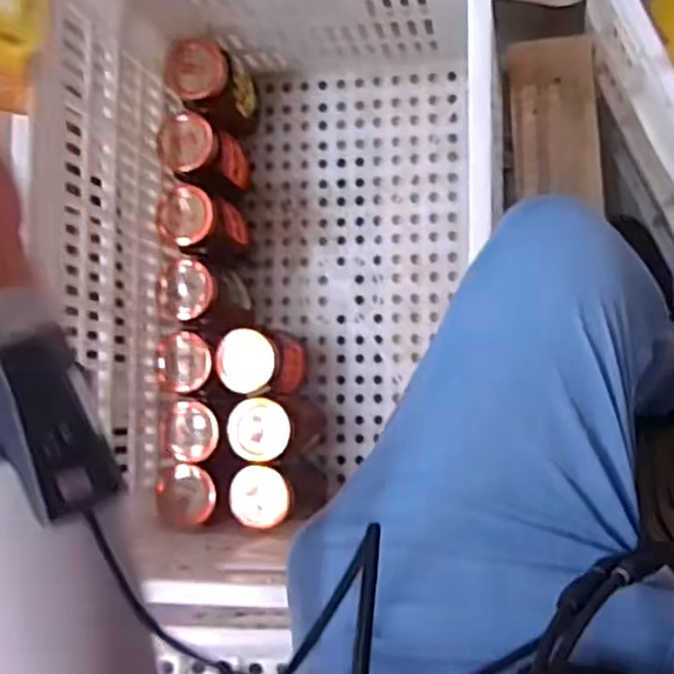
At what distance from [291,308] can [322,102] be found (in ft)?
0.753

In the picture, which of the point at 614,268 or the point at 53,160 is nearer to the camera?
the point at 614,268

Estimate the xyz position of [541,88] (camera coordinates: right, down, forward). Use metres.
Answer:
(0.226, -0.266, 0.812)

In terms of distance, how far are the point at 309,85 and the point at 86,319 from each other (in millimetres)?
373

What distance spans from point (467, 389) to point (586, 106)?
1.694 feet

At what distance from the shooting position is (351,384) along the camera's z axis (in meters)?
0.817

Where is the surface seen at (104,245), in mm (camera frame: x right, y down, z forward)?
(-197, -78, 697)

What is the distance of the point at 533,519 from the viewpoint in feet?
1.253

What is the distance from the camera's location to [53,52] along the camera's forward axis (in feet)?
2.041

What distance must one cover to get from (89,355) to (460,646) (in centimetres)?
43.0

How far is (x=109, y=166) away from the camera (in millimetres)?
707

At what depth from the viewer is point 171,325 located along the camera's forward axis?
2.572ft

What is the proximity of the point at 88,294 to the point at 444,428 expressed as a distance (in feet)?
1.243

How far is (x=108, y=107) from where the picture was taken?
706mm

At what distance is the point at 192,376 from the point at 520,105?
448 mm

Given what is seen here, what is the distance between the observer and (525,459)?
38.8cm

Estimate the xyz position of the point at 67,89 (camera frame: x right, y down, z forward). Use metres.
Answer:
(-0.209, -0.195, 0.645)

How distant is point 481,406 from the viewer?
1.305 feet

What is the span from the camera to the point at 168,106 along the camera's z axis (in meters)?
0.797
